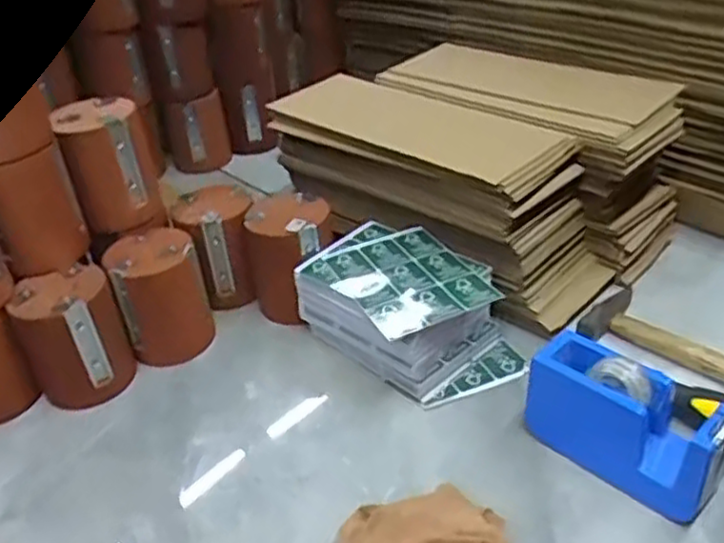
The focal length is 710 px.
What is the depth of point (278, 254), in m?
0.633
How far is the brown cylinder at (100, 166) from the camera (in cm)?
64.1
